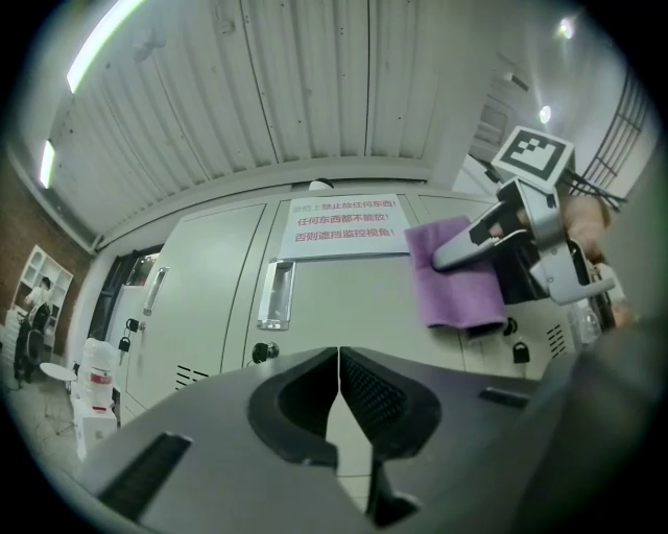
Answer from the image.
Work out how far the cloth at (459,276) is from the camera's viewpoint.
14.9 cm
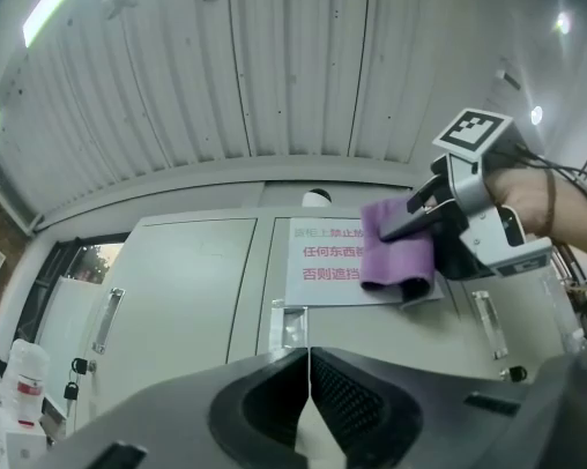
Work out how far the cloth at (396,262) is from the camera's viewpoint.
17.6 cm
